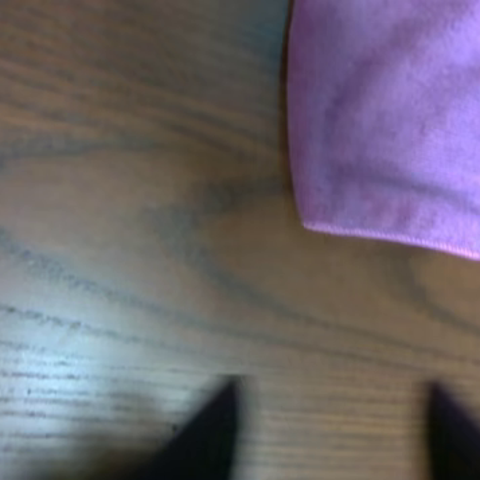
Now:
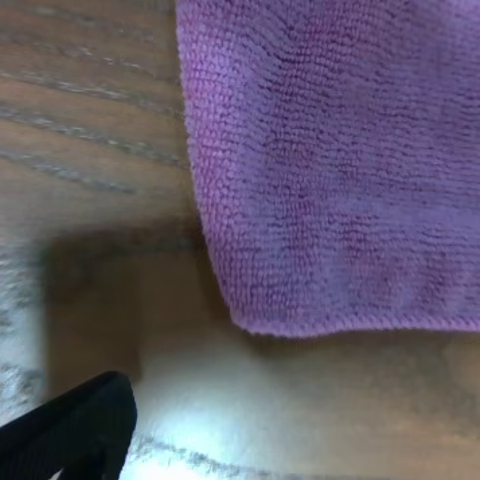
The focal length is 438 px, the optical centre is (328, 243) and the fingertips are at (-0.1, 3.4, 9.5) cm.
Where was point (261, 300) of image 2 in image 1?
[319, 213]
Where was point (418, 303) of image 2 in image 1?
[395, 226]
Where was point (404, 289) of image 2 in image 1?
[388, 217]
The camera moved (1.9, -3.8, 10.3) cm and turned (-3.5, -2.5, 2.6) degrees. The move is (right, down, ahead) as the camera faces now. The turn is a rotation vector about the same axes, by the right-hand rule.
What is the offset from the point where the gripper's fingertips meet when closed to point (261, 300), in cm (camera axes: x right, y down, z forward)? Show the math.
Match in image 1: (319, 213)
Lens distortion: small
With the camera's turn undone = (319, 213) rotated by (3.5, 2.5, -2.6) degrees = (336, 186)
Disparity in y = 186 − 300 = -114 px
Pixels from centre = 186 − 243 = -57 px
Depth = (focal length × move down − pixels from centre × move ahead) ÷ disparity = (438 × (-3.8) − (-57) × 10.3) ÷ (-114) = (-1664.4 − (-587.1)) ÷ (-114) = -1077.3 ÷ (-114) = 9.4 cm
Right of the camera = (x − centre x) × depth ÷ focal length = (261 − 328) × 9.4 ÷ 438 = -1.4 cm
Down from the camera = (y − centre y) × depth ÷ focal length = (300 − 243) × 9.4 ÷ 438 = 1.2 cm
From the fingertips = (right, down, depth) − fingertips = (-1.4, 1.2, 9.4) − (-0.1, 3.4, 9.5) = (-1.3, -2.2, -0.1) cm
Between the fingers? no
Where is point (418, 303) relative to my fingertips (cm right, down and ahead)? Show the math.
Match in image 1: (395, 226)
Lens distortion: small
With the camera's turn undone = (395, 226) rotated by (3.5, 2.5, -2.6) degrees = (414, 195)
Disparity in y = 195 − 303 = -108 px
Pixels from centre = 195 − 243 = -48 px
Depth = (focal length × move down − pixels from centre × move ahead) ÷ disparity = (438 × (-3.8) − (-48) × 10.3) ÷ (-108) = (-1664.4 − (-494.4)) ÷ (-108) = -1170 ÷ (-108) = 10.8 cm
Right of the camera = (x − centre x) × depth ÷ focal length = (418 − 328) × 10.8 ÷ 438 = 2.2 cm
Down from the camera = (y − centre y) × depth ÷ focal length = (303 − 243) × 10.8 ÷ 438 = 1.5 cm
From the fingertips = (right, down, depth) − fingertips = (2.2, 1.5, 10.8) − (-0.1, 3.4, 9.5) = (2.3, -1.9, 1.3) cm
Between the fingers? no
